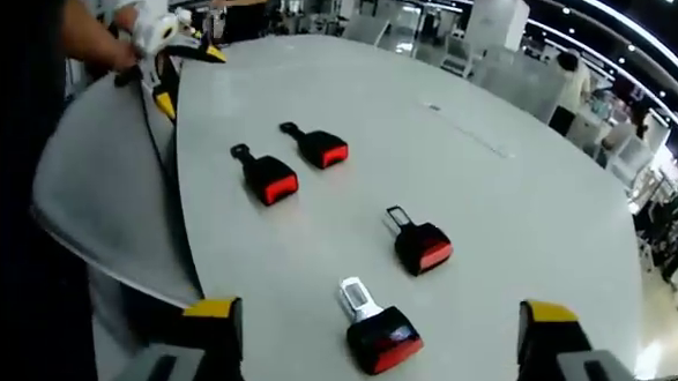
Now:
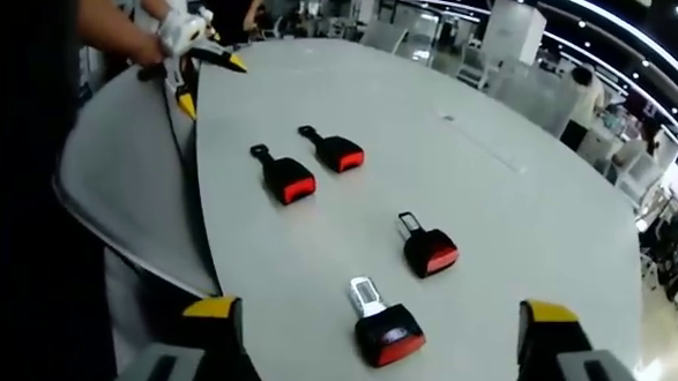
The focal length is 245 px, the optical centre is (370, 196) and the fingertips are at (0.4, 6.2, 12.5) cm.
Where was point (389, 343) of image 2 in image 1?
[385, 349]
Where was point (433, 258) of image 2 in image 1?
[426, 254]
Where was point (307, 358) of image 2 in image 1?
[298, 368]
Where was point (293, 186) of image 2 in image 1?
[275, 185]
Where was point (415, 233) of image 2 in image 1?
[405, 228]
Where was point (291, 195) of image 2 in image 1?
[273, 195]
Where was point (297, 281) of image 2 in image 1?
[283, 286]
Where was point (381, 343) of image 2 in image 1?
[376, 349]
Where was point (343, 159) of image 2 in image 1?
[326, 154]
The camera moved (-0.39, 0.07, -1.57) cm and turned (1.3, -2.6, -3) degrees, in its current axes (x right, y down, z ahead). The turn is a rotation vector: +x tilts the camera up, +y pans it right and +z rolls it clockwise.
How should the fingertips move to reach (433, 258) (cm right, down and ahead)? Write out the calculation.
Match in image 1: (426, 254)
Lens distortion: small
With the camera's turn undone = (426, 254) rotated by (-1.3, 2.6, 3) degrees = (435, 264)
Parallax in y = 264 − 258 = 6 px, too small to triangulate
Depth by eye ≈ 24.9 cm
Right of the camera ≈ 6.8 cm
Down from the camera ≈ 6.5 cm
From the fingertips = (right, down, depth) − fingertips = (6.8, 6.5, 24.9) − (0.4, 6.2, 12.5) = (6.4, 0.3, 12.4) cm
If I closed now, would that point be between the fingertips? no
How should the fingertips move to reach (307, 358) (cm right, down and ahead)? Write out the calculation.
Match in image 1: (298, 368)
Lens distortion: too large to triangulate
Depth by eye ≈ 16.7 cm
Right of the camera ≈ -5.2 cm
Down from the camera ≈ 13.5 cm
From the fingertips = (right, down, depth) − fingertips = (-5.2, 13.5, 16.7) − (0.4, 6.2, 12.5) = (-5.6, 7.3, 4.2) cm
If I closed now, would that point be between the fingertips? no
